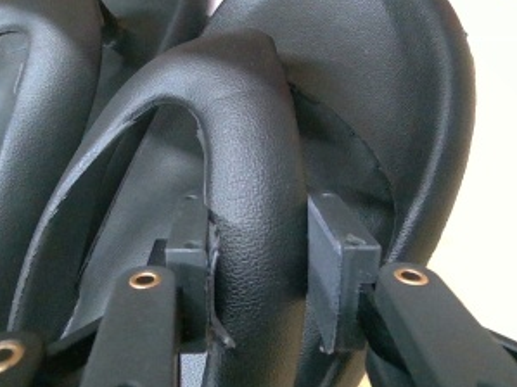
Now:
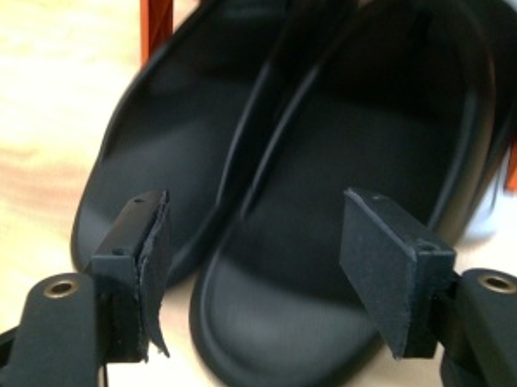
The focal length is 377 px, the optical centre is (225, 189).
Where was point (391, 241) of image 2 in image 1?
on the gripper
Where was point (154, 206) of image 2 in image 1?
on the gripper
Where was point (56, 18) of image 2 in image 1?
out of view
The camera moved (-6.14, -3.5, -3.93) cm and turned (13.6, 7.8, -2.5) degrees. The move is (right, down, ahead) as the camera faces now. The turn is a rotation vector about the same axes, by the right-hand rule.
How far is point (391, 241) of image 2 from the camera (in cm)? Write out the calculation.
In image 1: it moves with the camera, so can't triangulate
Depth by eye ≈ 7.7 cm
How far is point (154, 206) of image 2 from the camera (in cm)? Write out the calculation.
In image 1: it moves with the camera, so can't triangulate
Depth by eye ≈ 9.3 cm
